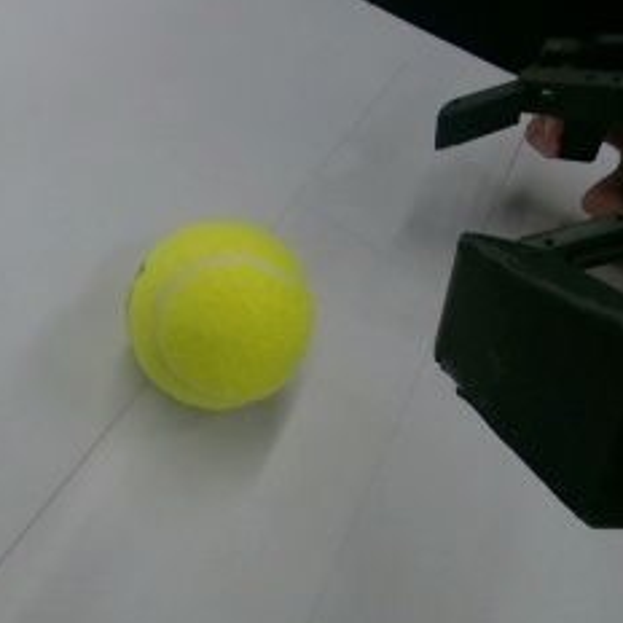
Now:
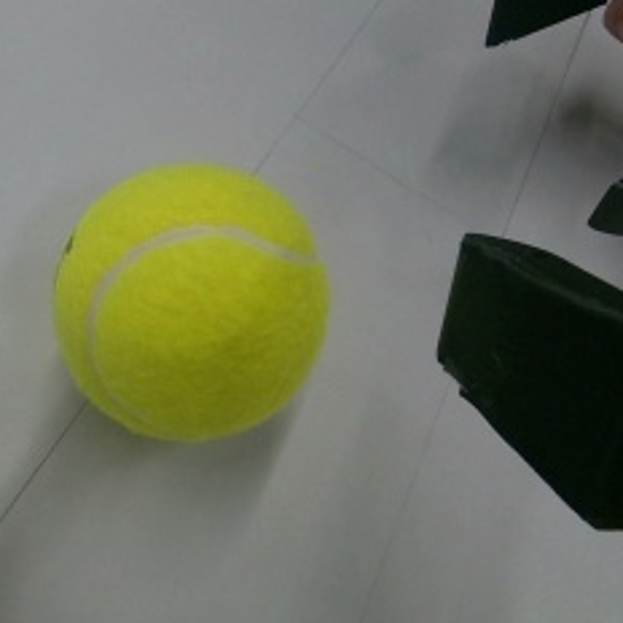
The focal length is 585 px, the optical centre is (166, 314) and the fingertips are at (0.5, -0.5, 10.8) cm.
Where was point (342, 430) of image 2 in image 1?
[328, 421]
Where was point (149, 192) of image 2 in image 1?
[196, 235]
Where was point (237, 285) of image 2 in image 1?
[253, 291]
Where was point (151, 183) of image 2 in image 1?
[198, 230]
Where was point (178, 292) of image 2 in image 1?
[216, 293]
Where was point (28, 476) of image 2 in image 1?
[92, 444]
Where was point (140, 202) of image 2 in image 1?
[191, 241]
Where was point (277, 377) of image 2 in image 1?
[279, 354]
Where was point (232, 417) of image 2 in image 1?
[248, 380]
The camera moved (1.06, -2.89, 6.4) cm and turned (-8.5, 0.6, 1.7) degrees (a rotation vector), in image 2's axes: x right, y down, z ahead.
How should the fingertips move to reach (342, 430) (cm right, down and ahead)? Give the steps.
In image 1: (328, 421)
Lens distortion: small
Corrected for the turn = (328, 421) rotated by (8.5, -0.6, -1.7) degrees = (321, 328)
Shift in y = 328 − 430 = -102 px
Pixels from centre = 328 − 314 = 14 px
Depth = (focal length × move down − pixels from centre × move ahead) / shift = (585 × (-2.89) − 14 × 6.4) / (-102) = (-1690.65 − 89.6) / (-102) = -1780.25 / (-102) = 17.5 cm
Right of the camera = (x − centre x) × depth / focal length = (342 − 166) × 17.5 / 585 = 5.3 cm
Down from the camera = (y − centre y) × depth / focal length = (430 − 314) × 17.5 / 585 = 3.5 cm
Offset = (right, down, depth) − fingertips = (5.3, 3.5, 17.5) − (0.5, -0.5, 10.8) = (4.8, 4.0, 6.7) cm
Between the fingers? no
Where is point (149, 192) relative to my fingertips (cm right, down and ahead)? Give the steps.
In image 1: (196, 235)
Lens distortion: small
Corrected for the turn = (196, 235) rotated by (8.5, -0.6, -1.7) degrees = (187, 143)
Shift in y = 143 − 192 = -49 px
Pixels from centre = 143 − 314 = -171 px
Depth = (focal length × move down − pixels from centre × move ahead) / shift = (585 × (-2.89) − (-171) × 6.4) / (-49) = (-1690.65 − (-1094.4)) / (-49) = -596.25 / (-49) = 12.2 cm
Right of the camera = (x − centre x) × depth / focal length = (149 − 166) × 12.2 / 585 = -0.4 cm
Down from the camera = (y − centre y) × depth / focal length = (192 − 314) × 12.2 / 585 = -2.5 cm
Offset = (right, down, depth) − fingertips = (-0.4, -2.5, 12.2) − (0.5, -0.5, 10.8) = (-0.9, -2.0, 1.4) cm
Between the fingers? no
